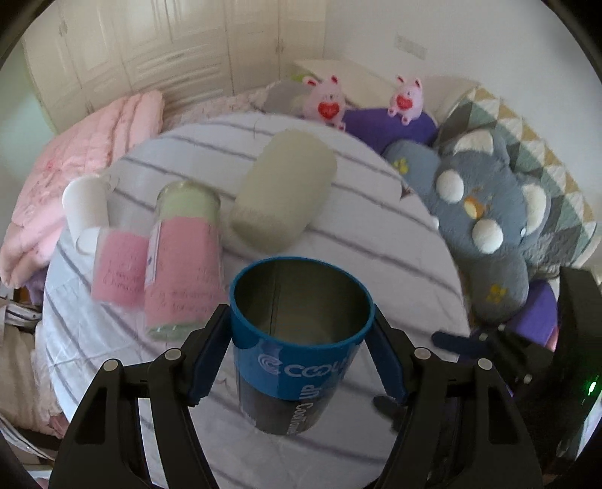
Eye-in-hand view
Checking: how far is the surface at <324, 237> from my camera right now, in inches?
Its depth is about 9.0 in.
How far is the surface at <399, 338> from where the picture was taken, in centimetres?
Approximately 8.3 cm.
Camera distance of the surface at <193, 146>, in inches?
It's roughly 11.9 in from the lens.
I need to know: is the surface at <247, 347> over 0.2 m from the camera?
No.
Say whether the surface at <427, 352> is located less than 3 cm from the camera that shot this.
No.
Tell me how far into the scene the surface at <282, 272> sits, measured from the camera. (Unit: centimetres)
12.4 cm from the camera.
